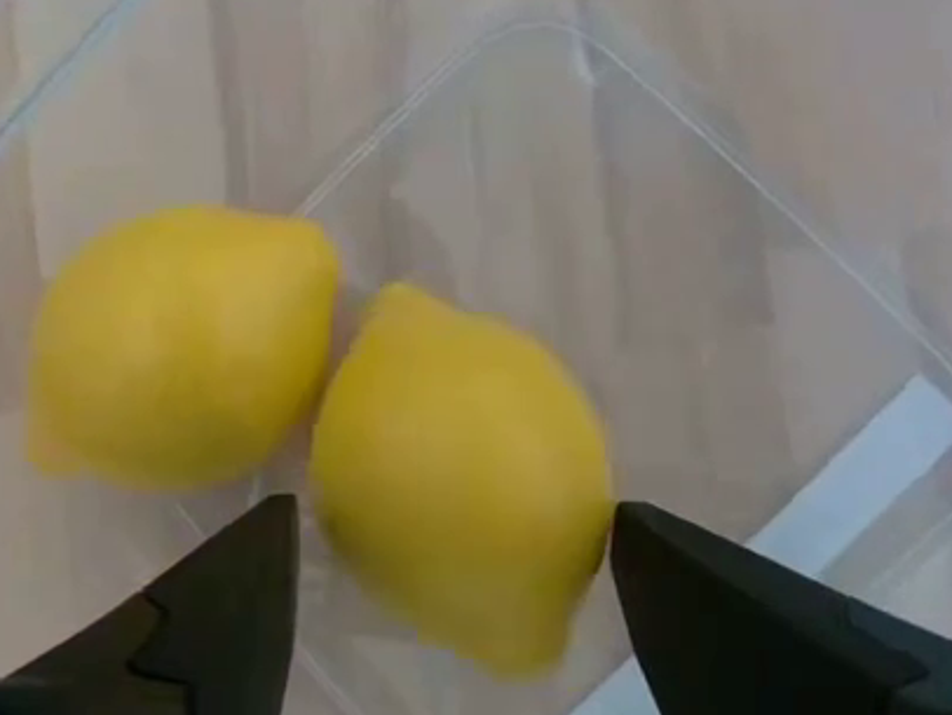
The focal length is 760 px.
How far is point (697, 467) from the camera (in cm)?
13.3
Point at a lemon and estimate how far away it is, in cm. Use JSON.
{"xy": [184, 315], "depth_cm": 10.9}
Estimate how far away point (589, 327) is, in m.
0.136
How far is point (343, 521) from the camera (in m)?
0.117
